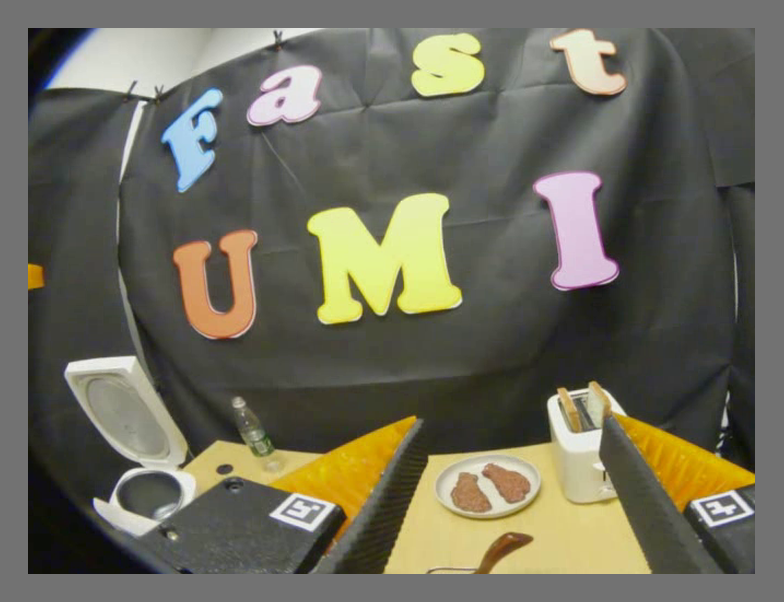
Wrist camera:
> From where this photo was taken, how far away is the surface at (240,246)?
90.1 cm
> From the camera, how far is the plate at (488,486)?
56.6 cm
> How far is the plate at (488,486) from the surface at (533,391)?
31.6 cm
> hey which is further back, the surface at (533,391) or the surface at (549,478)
the surface at (533,391)
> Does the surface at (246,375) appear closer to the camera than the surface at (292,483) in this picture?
nope
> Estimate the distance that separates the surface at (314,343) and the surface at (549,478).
63.5 cm
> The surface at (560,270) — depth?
74.8 cm
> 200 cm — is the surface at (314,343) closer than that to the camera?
yep
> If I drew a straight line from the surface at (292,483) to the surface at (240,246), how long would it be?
92.3 cm
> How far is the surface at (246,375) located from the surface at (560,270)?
89.2 cm
